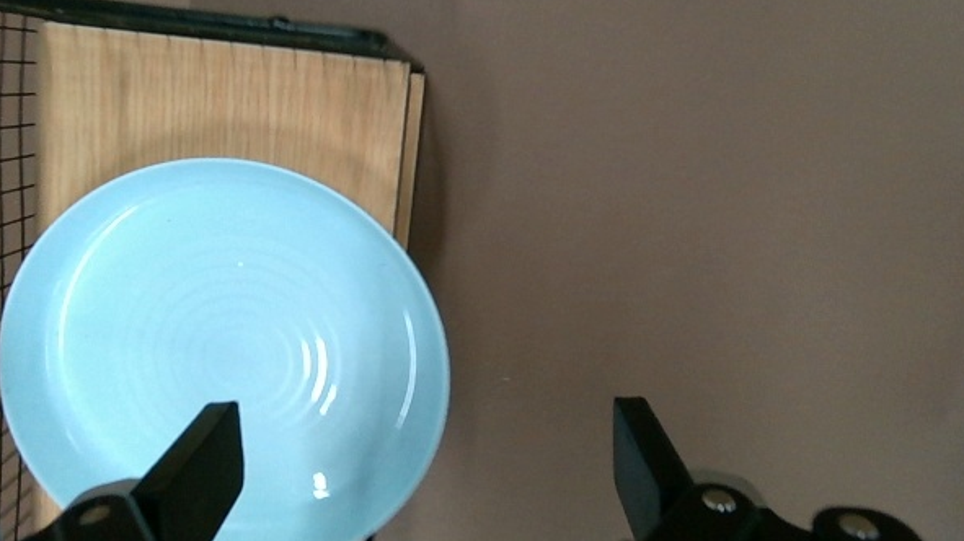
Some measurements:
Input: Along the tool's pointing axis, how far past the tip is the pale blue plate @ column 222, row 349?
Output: 101 mm.
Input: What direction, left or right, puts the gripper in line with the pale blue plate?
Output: Left.
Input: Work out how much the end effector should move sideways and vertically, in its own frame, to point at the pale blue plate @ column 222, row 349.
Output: Left: 93 mm; down: 24 mm.
